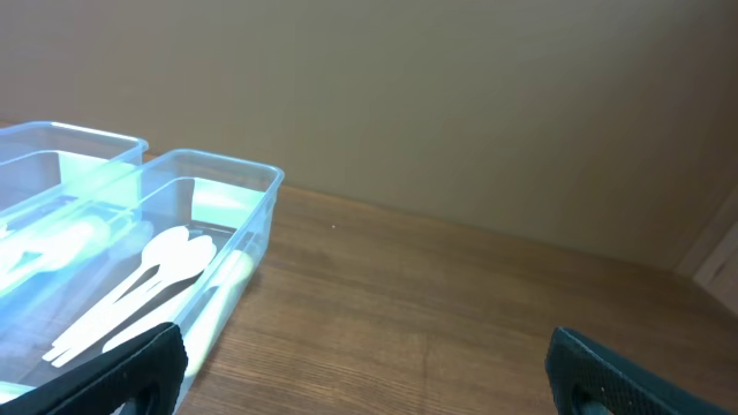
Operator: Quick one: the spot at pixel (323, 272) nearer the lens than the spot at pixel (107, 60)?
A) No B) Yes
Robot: B
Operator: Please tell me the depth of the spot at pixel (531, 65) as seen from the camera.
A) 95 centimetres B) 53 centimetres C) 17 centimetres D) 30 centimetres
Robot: B
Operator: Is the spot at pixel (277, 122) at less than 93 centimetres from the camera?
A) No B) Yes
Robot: B
